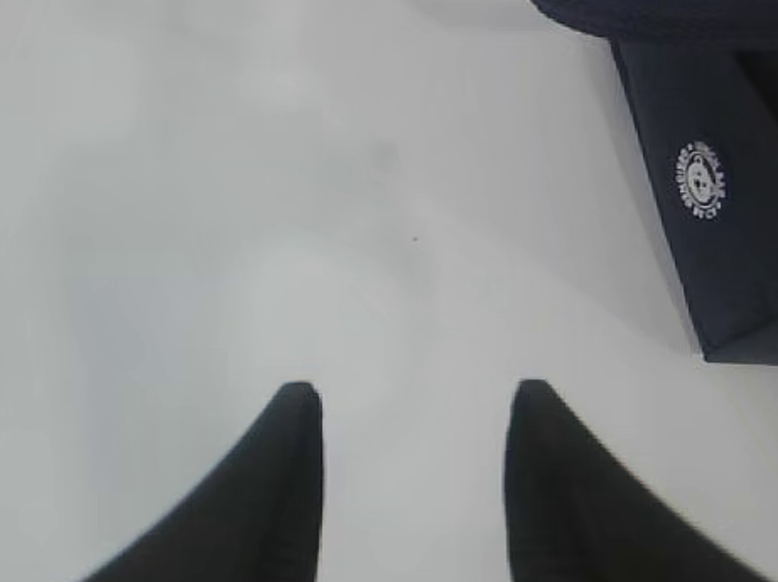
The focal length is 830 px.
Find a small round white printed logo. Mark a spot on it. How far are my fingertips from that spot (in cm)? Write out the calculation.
Where the fingertips would meet: at (412, 440), depth: about 12.0 cm
Small round white printed logo: at (697, 172), depth: about 36.3 cm
Forward = object depth - fingertip depth = 36.3 - 12.0 = 24.3 cm
Right of the fingertips: about 12.9 cm
Down from the fingertips: about -5.3 cm
Distance = sqrt(forward^2 + right^2 + down^2) = sqrt(24.3^2 + 12.9^2 + (-5.3)^2) = 28.0 cm
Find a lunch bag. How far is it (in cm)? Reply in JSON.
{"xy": [765, 14], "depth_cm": 24.8}
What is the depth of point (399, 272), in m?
0.424
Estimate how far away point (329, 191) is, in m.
0.447
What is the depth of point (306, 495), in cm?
10.3
